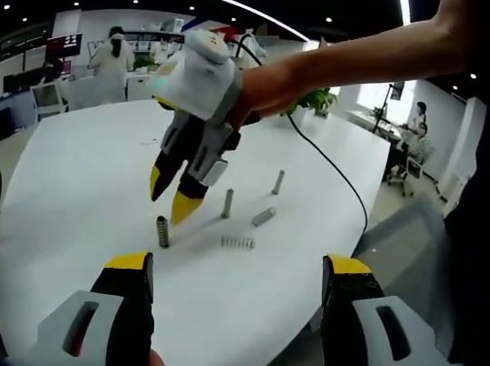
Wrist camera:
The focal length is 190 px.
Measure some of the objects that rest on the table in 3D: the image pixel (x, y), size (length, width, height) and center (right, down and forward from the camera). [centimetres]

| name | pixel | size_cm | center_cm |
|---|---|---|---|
| metal spring | [161, 221] | [1.5, 1.4, 5.4] | [-11.3, 7.3, 24.7] |

